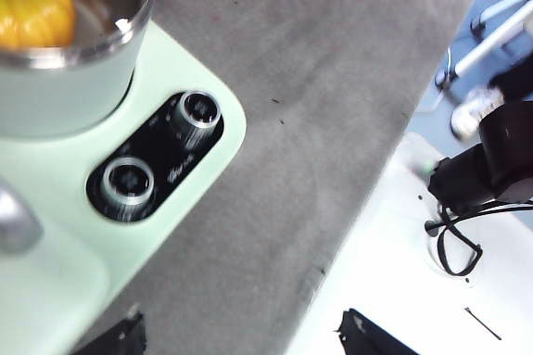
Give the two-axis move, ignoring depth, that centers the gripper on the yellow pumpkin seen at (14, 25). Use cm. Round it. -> 14 cm to the left, 9 cm up
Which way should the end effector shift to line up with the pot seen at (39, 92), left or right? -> left
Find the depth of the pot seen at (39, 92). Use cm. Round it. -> 23 cm
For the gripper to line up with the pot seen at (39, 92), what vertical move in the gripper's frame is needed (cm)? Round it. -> 6 cm up
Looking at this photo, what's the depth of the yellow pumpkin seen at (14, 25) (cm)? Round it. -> 25 cm
